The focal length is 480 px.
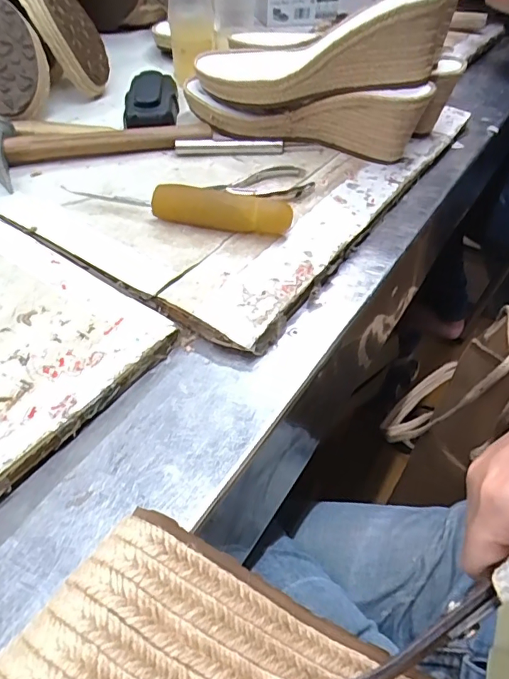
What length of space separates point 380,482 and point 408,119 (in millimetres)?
851

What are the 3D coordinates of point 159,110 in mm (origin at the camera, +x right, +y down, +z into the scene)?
(-93, -224, 465)

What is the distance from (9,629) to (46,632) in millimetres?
64

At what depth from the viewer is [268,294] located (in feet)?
1.06

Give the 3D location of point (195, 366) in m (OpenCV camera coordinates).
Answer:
(-0.036, 0.016, 0.300)

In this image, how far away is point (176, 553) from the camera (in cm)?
18.1

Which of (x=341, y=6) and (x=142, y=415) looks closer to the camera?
(x=142, y=415)

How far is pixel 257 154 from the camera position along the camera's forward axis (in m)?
0.45

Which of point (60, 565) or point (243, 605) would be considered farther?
point (60, 565)

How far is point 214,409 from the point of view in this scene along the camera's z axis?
0.28 meters

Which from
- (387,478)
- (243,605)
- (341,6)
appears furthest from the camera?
(387,478)

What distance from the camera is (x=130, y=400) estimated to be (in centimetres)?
28.5

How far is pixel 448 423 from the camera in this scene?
23.85 inches

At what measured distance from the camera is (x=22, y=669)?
15.3 centimetres

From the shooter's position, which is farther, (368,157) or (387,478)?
(387,478)

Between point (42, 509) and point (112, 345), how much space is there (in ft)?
0.32

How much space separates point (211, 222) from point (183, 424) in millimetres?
161

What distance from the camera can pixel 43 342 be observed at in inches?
11.50

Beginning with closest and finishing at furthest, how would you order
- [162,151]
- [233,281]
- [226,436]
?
[226,436] → [233,281] → [162,151]

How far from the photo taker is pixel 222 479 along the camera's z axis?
0.831ft

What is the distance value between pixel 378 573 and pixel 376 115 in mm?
367

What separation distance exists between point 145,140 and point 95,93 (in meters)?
0.14

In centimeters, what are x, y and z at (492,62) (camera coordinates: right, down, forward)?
(36.7, -42.6, 70.9)
